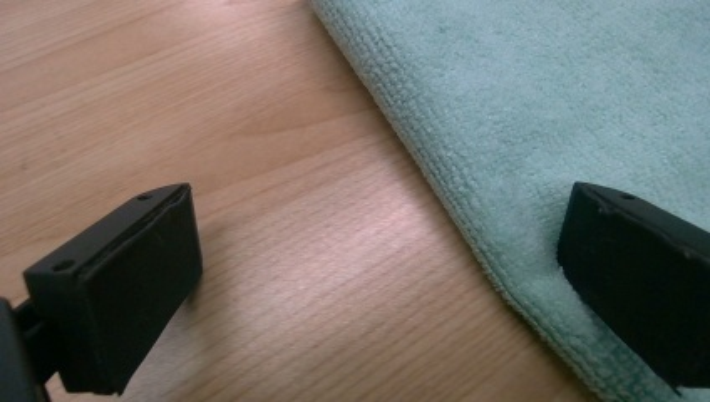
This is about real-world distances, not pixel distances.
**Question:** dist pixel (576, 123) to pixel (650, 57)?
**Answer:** roughly 4.0 centimetres

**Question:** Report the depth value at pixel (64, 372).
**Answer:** roughly 5.7 centimetres

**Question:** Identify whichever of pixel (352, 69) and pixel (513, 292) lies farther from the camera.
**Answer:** pixel (352, 69)

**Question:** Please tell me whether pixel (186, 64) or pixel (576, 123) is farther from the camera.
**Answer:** pixel (186, 64)

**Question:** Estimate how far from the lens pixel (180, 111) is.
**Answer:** roughly 11.6 centimetres

